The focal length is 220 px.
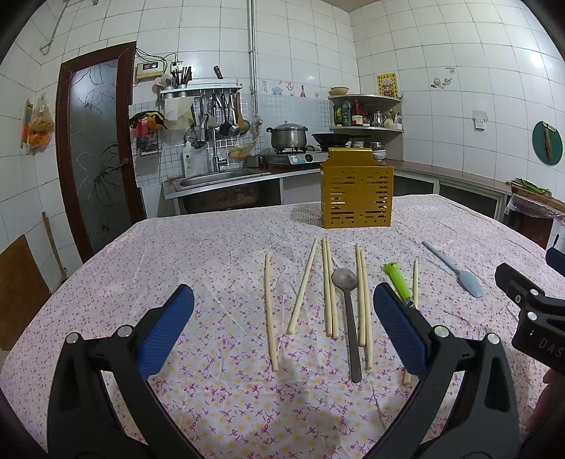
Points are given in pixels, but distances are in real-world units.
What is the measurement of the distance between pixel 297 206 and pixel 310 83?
1715 millimetres

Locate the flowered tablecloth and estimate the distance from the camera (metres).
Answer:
(212, 254), 0.368 metres

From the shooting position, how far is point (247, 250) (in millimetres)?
379

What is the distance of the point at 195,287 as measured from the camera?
27.8 cm

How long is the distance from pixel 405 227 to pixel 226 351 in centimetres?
42.2

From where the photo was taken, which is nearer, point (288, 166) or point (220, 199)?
point (220, 199)

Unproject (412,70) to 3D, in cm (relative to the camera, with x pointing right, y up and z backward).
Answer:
(127.1, 150.3, -142.8)

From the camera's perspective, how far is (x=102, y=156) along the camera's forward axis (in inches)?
41.90

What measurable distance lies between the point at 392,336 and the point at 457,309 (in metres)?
0.200

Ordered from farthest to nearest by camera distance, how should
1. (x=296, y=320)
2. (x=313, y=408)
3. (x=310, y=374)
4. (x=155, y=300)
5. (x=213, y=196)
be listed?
(x=213, y=196)
(x=155, y=300)
(x=296, y=320)
(x=310, y=374)
(x=313, y=408)

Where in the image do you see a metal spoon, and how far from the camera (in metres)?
(348, 311), 0.222 metres

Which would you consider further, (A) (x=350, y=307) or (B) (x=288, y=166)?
(B) (x=288, y=166)

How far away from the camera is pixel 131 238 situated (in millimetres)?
449

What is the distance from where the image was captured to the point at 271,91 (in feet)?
5.129

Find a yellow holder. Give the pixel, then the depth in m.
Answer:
(357, 191), 0.423 m

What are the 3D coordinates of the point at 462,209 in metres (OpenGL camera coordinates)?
(0.546, 0.047, -0.493)

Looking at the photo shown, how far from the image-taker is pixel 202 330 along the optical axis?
0.677ft

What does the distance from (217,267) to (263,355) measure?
18.2cm

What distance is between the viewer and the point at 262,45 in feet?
4.514

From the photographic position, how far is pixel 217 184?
1.001 metres
